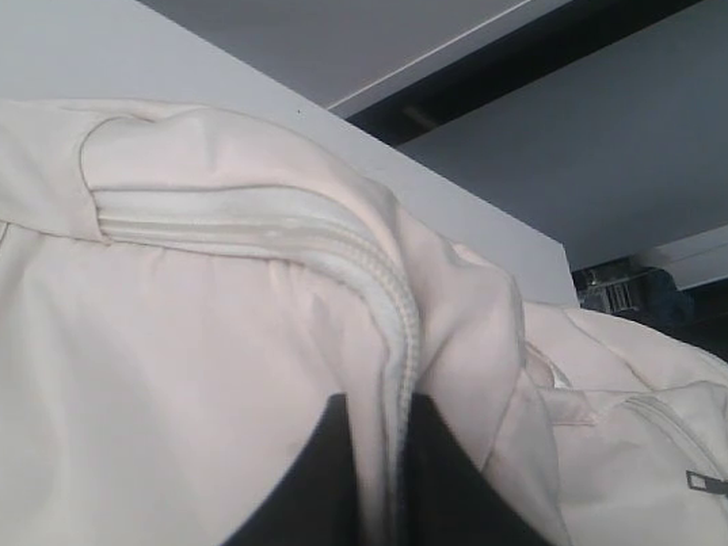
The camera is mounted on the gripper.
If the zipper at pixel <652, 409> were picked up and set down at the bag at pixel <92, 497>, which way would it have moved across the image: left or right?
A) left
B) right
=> A) left
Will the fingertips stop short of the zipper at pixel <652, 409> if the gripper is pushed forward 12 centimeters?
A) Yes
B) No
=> A) Yes
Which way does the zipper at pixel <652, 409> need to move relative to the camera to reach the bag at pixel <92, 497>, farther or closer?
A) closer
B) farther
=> A) closer
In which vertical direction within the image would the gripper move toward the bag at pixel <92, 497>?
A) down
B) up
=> A) down
